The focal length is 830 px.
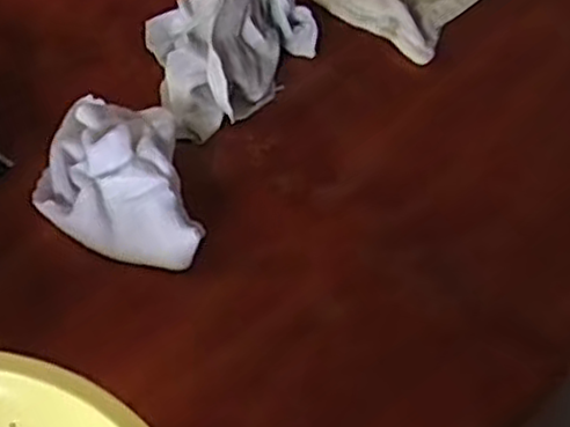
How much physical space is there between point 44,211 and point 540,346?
31.5cm

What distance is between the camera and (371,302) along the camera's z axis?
51.8 centimetres

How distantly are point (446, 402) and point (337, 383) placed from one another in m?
0.06

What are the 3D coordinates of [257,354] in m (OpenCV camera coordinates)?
(-0.016, 0.082, 0.495)

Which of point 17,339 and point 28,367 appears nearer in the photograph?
point 28,367

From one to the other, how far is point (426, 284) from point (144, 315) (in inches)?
6.87

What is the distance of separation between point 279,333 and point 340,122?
19.6 centimetres

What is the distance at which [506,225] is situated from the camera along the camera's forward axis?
0.55 meters

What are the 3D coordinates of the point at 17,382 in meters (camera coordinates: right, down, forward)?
(-0.131, 0.083, 0.407)

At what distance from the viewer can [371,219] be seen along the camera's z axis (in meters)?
0.55

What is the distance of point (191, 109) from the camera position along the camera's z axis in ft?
1.96

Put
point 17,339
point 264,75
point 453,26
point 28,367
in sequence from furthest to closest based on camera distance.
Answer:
point 453,26 > point 264,75 > point 17,339 > point 28,367

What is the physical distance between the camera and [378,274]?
1.729 feet

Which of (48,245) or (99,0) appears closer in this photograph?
(48,245)

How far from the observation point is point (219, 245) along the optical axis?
1.761 ft

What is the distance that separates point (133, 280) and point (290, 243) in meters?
0.10

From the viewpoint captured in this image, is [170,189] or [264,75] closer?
[170,189]

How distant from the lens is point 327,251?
532 millimetres

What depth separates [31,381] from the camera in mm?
406

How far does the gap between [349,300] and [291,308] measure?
0.04 meters

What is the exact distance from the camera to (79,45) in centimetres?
64.6

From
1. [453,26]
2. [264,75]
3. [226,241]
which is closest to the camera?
[226,241]

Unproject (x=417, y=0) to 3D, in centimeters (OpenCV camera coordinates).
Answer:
(11.6, -18.6, 72.5)
